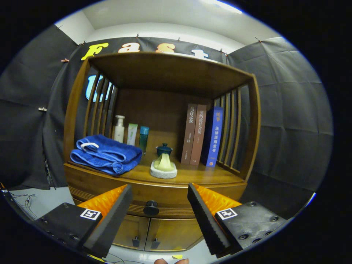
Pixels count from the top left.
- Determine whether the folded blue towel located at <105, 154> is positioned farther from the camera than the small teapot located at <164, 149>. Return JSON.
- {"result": false}
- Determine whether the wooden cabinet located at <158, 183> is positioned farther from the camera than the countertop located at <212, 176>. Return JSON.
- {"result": false}
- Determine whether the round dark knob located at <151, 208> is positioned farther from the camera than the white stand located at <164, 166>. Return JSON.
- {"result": false}
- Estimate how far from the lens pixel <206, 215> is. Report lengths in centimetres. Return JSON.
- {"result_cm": 7.2}
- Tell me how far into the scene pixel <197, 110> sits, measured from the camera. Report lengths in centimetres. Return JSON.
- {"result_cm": 46.5}
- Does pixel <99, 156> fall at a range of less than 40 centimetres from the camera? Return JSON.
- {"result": true}
